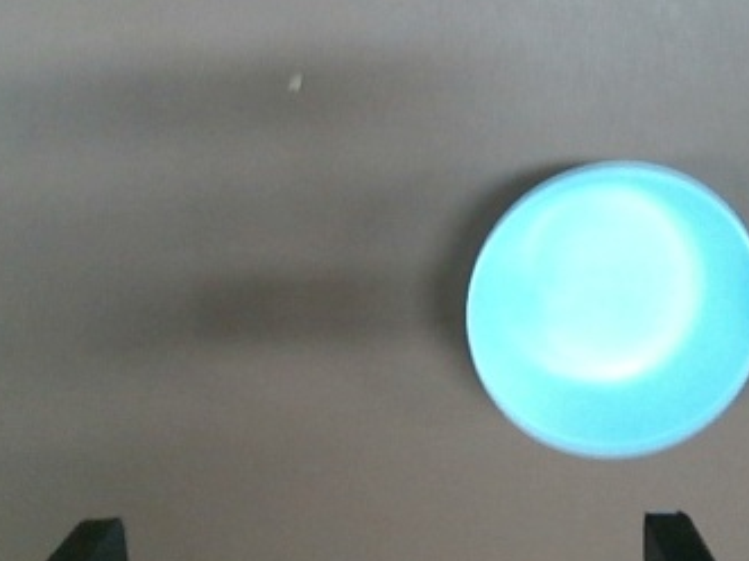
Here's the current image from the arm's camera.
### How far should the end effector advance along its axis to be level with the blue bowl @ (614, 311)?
229 millimeters ahead.

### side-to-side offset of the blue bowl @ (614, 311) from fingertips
Approximately 89 millimeters right.

